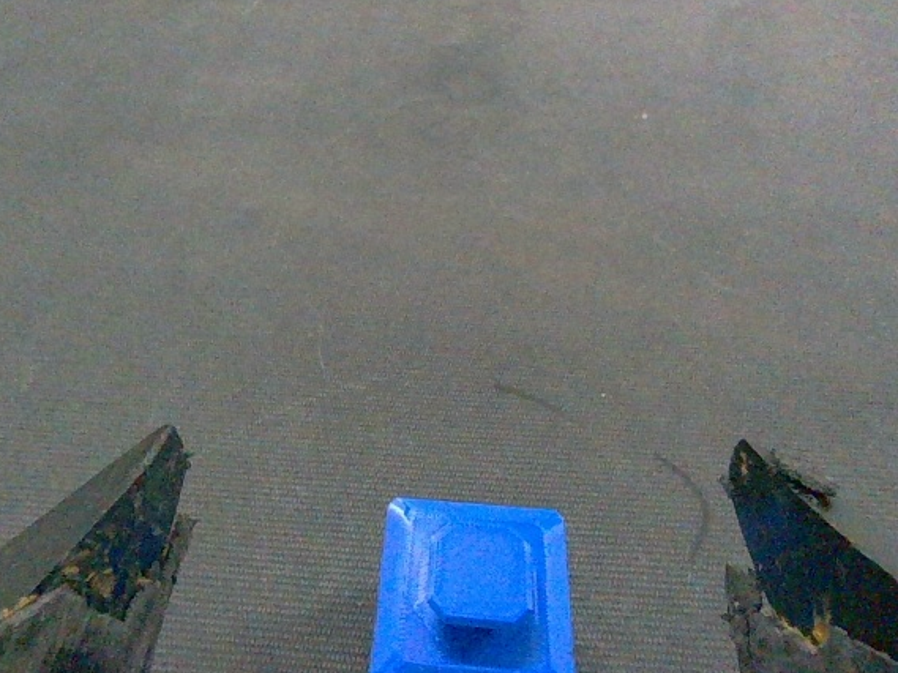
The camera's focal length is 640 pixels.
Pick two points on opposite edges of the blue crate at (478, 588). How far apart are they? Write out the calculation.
True span ≈ 4.4 cm
Edge pixels: (379, 588), (568, 588)
Span in pixels = 568 − 379 = 189 px
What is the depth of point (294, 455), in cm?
25.3
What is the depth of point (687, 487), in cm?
24.3
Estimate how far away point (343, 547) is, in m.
0.23
